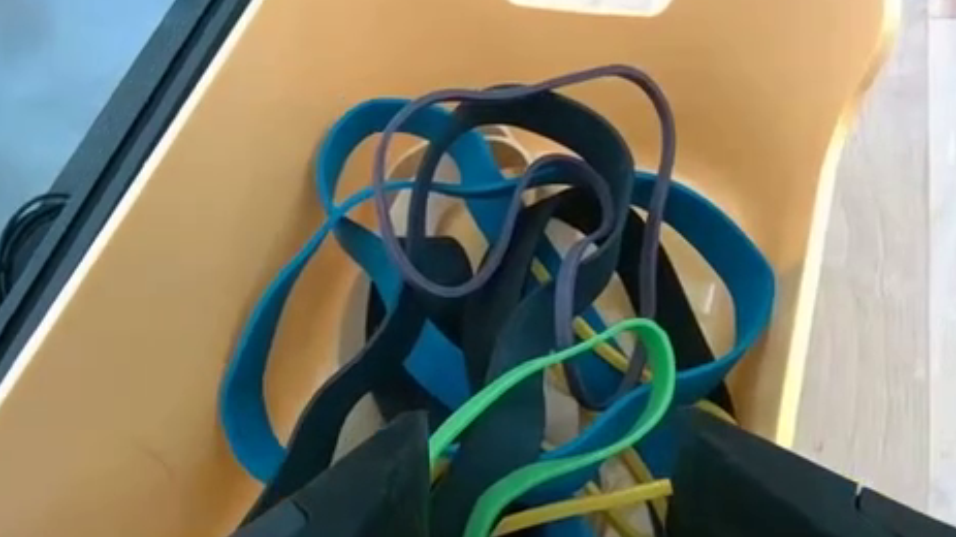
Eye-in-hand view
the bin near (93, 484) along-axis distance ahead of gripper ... 23 millimetres
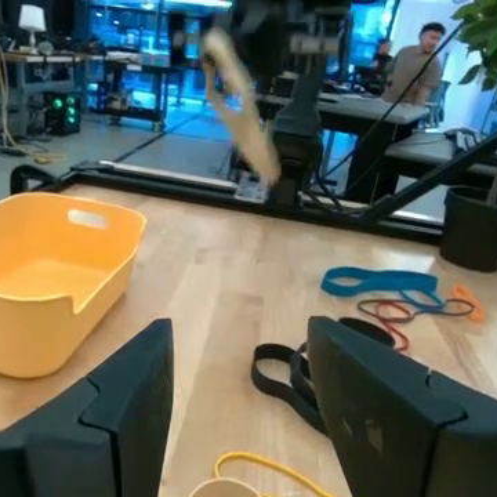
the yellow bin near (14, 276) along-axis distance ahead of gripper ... 318 millimetres
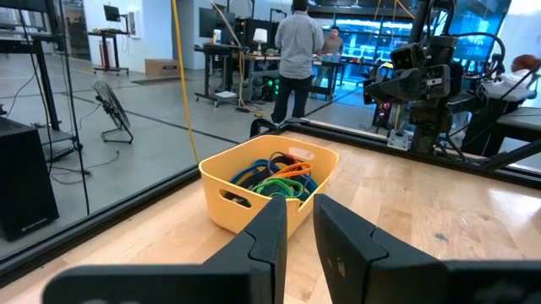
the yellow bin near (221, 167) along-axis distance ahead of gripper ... 270 millimetres
